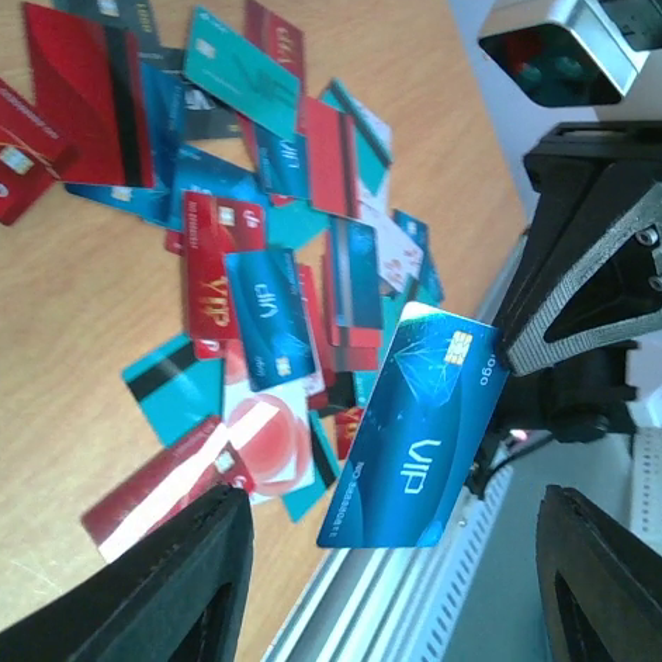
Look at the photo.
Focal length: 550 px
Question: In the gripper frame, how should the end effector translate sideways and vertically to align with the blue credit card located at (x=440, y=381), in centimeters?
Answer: right by 1.5 cm; down by 2.6 cm

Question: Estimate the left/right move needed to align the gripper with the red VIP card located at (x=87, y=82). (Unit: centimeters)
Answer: left by 15.7 cm

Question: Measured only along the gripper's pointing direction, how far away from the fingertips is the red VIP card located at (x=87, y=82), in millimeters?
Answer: approx. 226 mm

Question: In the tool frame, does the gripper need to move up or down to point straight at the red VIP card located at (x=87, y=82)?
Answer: up

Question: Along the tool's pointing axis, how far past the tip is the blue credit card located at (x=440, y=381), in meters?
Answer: approx. 0.085 m

